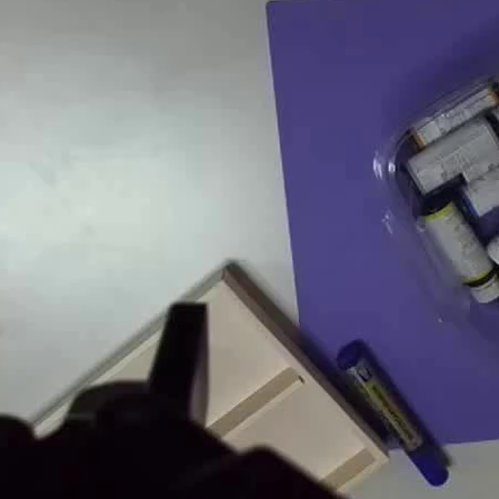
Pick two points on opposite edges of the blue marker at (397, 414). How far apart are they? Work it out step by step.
Actual size ≈ 12.6 cm
Opposite edges: (345, 347), (446, 478)
Size in pixels = √((446 - 345)² + (478 - 347)²) = 165 px
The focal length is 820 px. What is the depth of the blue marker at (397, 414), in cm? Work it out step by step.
Distance from the camera = focal length · actual size / size in pixels = 820 · 12.6 / 165 = 62.6 cm
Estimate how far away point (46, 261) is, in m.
0.562
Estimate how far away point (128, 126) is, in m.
0.532
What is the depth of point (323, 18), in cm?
51.1
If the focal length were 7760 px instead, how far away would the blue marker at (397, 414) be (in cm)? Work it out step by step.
Distance from the camera = focal length · actual size / size in pixels = 7760 · 12.6 / 165 = 592.6 cm
